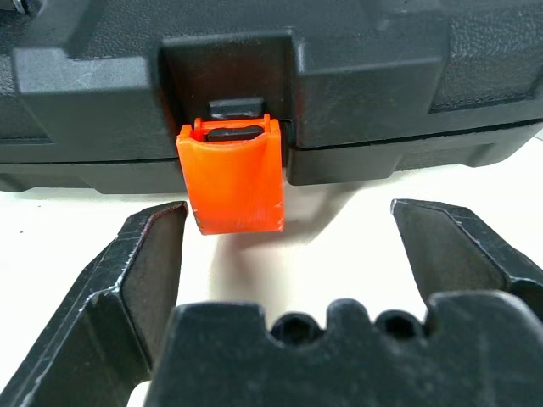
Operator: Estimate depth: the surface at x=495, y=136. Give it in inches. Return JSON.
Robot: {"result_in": 4.4}
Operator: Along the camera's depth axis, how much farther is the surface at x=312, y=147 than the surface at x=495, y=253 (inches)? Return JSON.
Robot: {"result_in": 1.6}
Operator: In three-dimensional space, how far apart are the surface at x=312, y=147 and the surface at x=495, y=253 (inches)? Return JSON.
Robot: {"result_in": 2.3}
